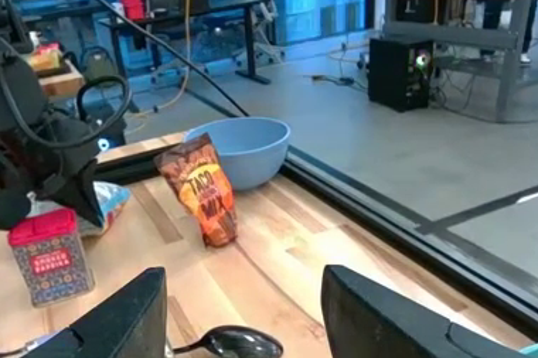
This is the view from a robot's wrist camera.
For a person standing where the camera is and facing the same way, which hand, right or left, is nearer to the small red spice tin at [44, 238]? left
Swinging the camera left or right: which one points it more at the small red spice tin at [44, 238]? left
